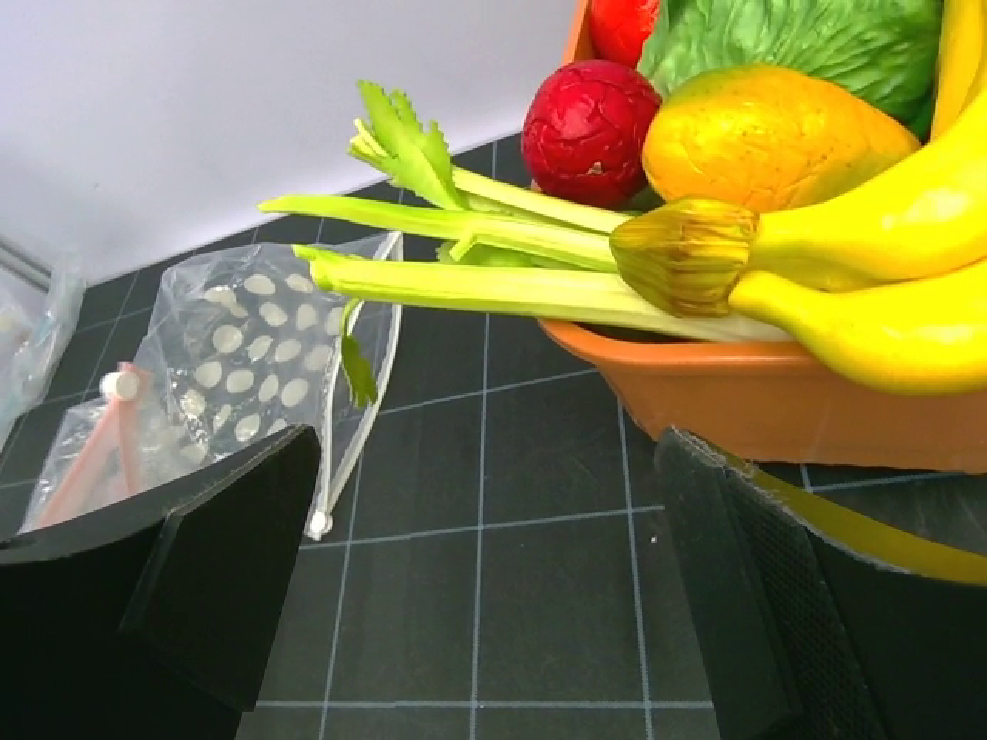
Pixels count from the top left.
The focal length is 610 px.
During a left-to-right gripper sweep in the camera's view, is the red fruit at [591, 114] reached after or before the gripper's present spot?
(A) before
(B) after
(B)

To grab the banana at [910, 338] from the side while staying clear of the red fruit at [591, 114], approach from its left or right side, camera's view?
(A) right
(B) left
(A)

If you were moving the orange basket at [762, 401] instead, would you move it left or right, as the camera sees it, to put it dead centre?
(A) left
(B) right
(A)

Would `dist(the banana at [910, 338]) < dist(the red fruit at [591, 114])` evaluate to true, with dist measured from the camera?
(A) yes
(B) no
(A)

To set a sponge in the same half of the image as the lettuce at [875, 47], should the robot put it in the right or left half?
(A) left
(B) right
(B)

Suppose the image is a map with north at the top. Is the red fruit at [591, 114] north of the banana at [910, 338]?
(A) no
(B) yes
(B)

